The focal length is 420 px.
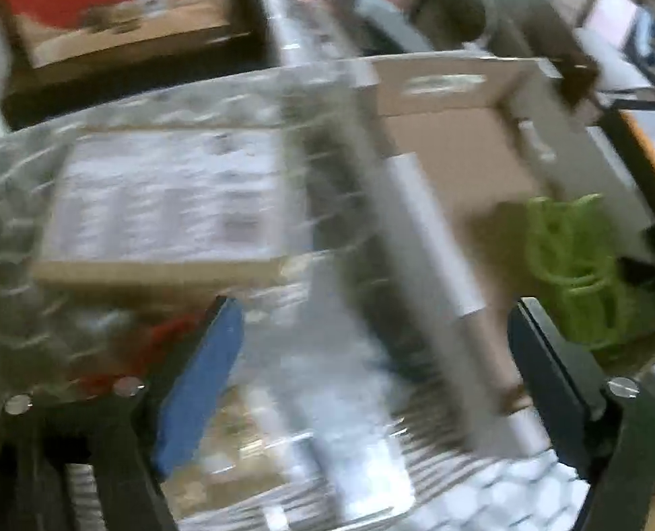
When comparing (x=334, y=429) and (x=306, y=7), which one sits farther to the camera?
(x=306, y=7)

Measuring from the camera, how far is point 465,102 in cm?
31.5

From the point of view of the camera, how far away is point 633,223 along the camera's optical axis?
24.5 cm

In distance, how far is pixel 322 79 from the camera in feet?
1.01

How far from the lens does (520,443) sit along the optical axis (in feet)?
0.55

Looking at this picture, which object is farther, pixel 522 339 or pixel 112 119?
pixel 112 119

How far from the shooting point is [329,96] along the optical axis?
0.995 ft

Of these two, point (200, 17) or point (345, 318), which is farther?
point (200, 17)

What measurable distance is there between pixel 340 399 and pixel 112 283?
0.13m

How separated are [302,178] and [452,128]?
0.441 ft

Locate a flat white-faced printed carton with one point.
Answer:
(169,205)

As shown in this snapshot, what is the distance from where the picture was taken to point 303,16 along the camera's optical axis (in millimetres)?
569

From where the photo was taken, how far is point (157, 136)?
0.20 metres

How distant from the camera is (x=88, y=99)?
0.55 metres

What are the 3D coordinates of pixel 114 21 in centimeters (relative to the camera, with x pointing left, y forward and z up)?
(32.4, 46.8, 33.3)

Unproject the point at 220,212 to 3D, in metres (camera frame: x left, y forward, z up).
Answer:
(0.050, 0.188, 0.023)

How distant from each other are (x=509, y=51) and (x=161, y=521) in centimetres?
66.0

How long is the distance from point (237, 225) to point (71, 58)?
55.1cm
